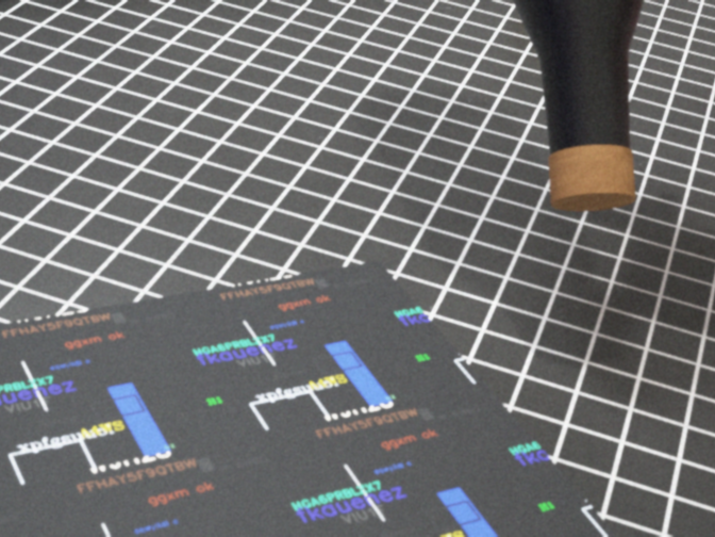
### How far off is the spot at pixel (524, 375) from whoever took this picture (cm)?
50.0 cm

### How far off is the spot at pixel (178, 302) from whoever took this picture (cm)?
45.5 cm

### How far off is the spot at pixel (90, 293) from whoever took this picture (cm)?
50.3 cm

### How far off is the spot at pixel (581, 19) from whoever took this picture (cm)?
49.3 cm

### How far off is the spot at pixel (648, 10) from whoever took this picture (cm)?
81.3 cm

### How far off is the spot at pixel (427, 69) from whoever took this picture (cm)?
70.1 cm

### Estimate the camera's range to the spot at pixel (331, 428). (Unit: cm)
41.3 cm

